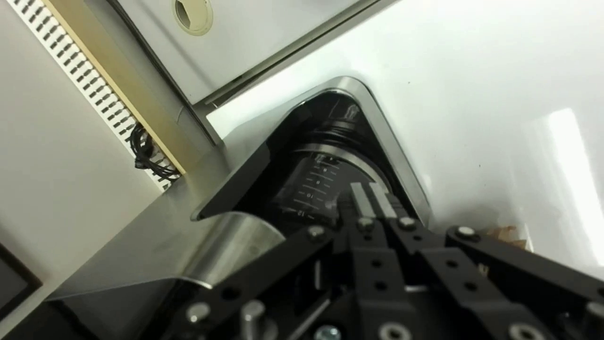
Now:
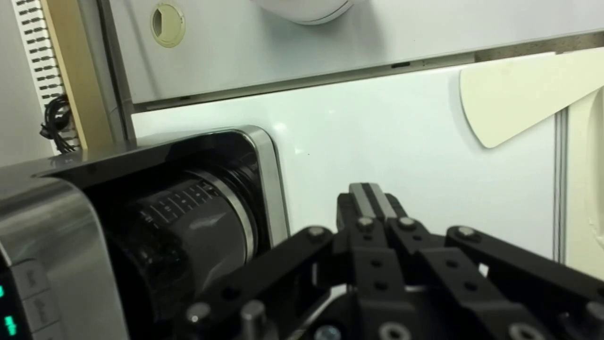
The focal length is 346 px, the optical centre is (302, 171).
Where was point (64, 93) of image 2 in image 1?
[137, 122]
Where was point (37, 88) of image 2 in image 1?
[111, 126]
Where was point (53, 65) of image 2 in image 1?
[115, 99]
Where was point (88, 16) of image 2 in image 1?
[119, 36]
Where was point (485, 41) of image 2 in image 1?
out of view
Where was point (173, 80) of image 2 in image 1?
[221, 65]
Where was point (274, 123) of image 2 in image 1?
[356, 64]
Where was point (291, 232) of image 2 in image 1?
[411, 171]
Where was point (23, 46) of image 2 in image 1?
[82, 92]
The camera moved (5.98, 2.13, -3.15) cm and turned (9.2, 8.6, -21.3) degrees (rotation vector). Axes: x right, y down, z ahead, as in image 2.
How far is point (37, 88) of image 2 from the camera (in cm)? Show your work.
In image 1: (111, 126)
Lens distortion: small
With the camera's turn undone = (111, 126) rotated by (-9.2, -8.6, 21.3) degrees = (66, 98)
Disparity in x = 66 - 37 = 29 px
Pixels from centre = 66 - 302 = -236 px
Depth = (focal length * move right - pixels from centre * move ahead) / disparity = (346 * 5.98 - (-236) * (-3.15)) / 29 = (2069.08 - 743.4) / 29 = 1325.68 / 29 = 45.7 cm
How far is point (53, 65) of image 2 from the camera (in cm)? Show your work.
In image 1: (115, 99)
Lens distortion: small
With the camera's turn undone = (115, 99) rotated by (-9.2, -8.6, 21.3) degrees = (84, 75)
Disparity in x = 84 - 53 = 31 px
Pixels from centre = 84 - 302 = -218 px
Depth = (focal length * move right - pixels from centre * move ahead) / disparity = (346 * 5.98 - (-218) * (-3.15)) / 31 = (2069.08 - 686.7) / 31 = 1382.38 / 31 = 44.6 cm
